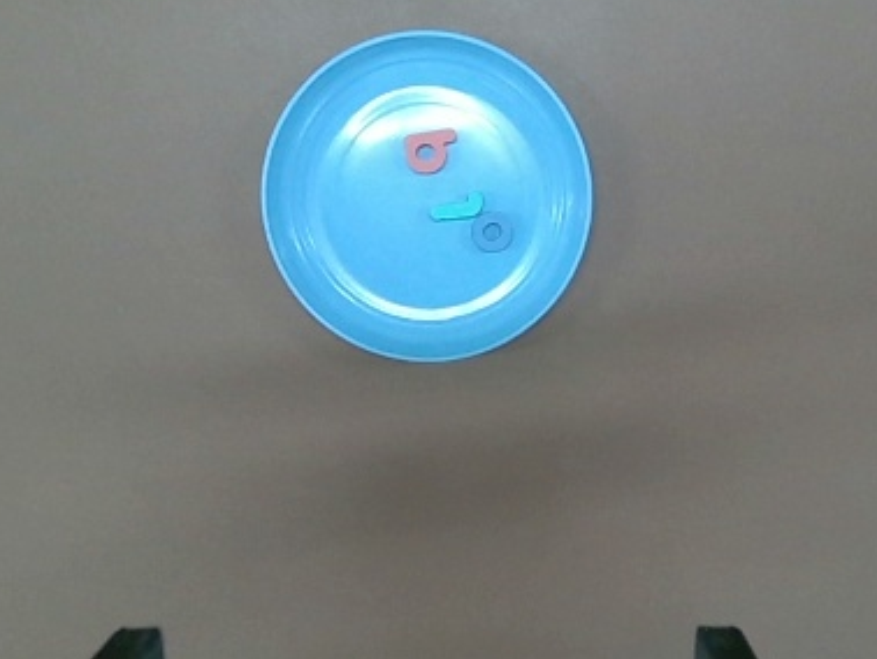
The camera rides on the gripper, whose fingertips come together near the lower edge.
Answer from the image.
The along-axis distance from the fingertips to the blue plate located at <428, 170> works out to 40 cm.
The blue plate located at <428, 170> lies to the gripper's left.
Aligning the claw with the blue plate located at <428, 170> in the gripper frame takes 3 cm to the left and 11 cm up.
